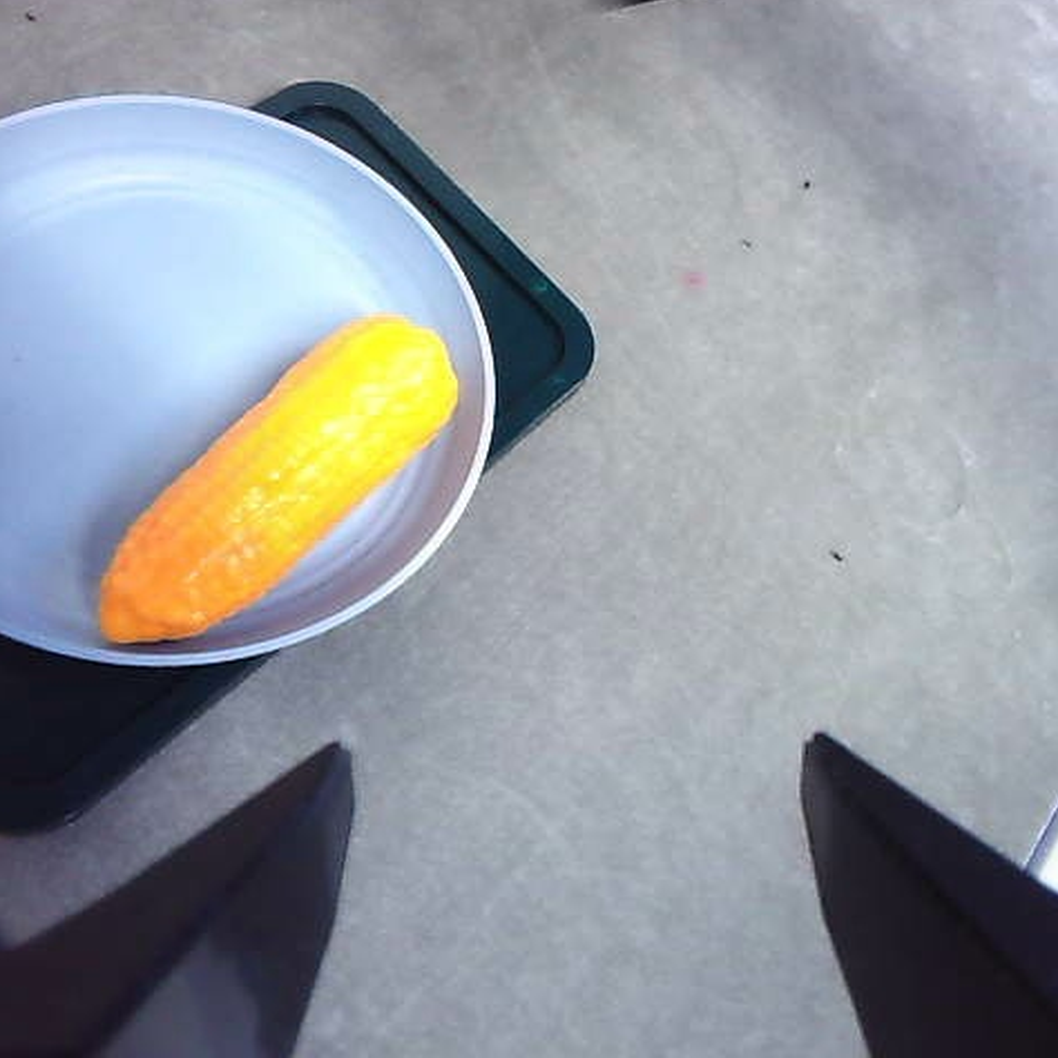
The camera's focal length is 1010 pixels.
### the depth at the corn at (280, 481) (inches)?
Its depth is about 12 inches.

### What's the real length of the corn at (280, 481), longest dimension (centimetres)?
That's around 13 centimetres.

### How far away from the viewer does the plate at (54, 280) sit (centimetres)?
It's about 33 centimetres away.

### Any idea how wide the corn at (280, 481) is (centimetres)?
That'd be about 4 centimetres.

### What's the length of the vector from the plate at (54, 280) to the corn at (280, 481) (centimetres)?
Around 12 centimetres.

